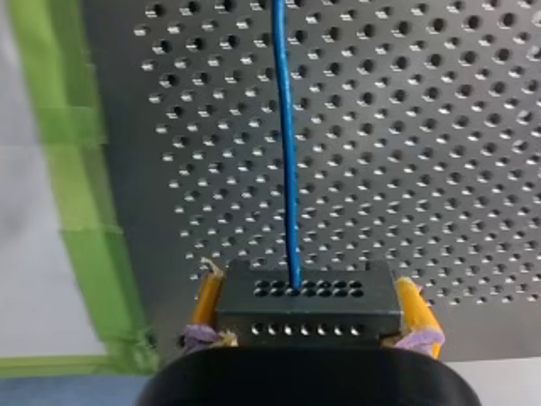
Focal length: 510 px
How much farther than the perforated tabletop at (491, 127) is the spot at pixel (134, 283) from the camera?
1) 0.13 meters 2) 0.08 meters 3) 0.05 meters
2)
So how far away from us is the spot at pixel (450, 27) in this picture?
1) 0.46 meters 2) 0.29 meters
2)
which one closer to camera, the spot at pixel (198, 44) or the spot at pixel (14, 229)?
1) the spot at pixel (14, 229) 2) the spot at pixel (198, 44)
2)
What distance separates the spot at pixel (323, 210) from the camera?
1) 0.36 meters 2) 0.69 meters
1)
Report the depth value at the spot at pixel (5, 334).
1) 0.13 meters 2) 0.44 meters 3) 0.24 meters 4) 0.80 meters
2)
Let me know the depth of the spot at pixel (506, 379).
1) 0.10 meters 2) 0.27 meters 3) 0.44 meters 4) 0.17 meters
3)
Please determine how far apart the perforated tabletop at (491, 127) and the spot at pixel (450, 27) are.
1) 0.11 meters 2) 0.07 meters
2)
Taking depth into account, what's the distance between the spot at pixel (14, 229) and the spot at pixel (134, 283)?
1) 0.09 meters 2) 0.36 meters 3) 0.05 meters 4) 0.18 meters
1)
